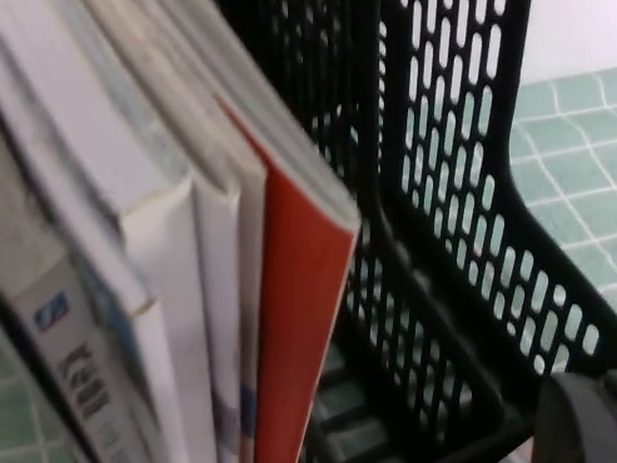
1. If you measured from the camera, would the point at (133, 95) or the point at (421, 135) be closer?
the point at (133, 95)
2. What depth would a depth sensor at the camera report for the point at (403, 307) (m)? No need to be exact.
0.44 m
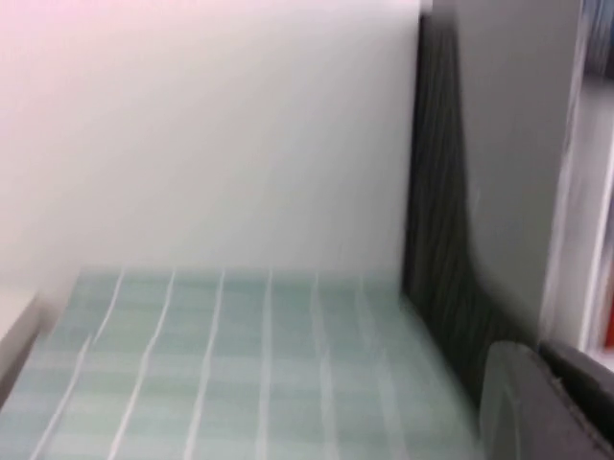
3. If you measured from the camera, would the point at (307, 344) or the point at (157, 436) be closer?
the point at (157, 436)
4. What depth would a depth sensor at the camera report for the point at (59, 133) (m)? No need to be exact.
0.56 m
